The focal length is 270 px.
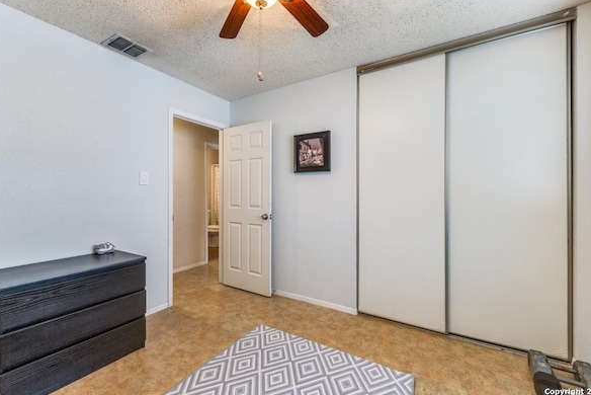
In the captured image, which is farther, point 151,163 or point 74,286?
point 151,163

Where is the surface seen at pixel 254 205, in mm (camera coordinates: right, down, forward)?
(-509, 89, 3247)

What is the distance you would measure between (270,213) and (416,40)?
2189mm

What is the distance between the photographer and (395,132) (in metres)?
2.55

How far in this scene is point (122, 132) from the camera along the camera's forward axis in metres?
2.39

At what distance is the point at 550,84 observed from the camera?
200 cm

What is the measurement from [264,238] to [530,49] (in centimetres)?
290

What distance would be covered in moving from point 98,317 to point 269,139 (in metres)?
2.26

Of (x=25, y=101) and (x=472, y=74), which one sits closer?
(x=25, y=101)

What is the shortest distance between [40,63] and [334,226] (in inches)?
112

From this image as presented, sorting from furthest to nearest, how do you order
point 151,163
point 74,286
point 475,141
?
point 151,163, point 475,141, point 74,286

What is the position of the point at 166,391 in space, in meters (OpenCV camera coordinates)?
(-0.80, 1.19, 1.64)

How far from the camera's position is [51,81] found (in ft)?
6.34

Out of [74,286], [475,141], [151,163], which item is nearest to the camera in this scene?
[74,286]

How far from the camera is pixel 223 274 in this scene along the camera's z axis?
11.7 ft

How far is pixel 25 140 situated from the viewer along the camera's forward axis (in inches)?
71.4

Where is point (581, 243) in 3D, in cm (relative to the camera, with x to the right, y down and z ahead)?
(194, 31, 191)

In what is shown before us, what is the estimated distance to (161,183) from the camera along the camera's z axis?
275cm

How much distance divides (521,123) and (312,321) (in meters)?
2.41

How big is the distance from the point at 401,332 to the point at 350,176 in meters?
1.50

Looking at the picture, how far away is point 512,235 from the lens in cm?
214

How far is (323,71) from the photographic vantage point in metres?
2.80

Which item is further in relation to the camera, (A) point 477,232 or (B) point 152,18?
(A) point 477,232
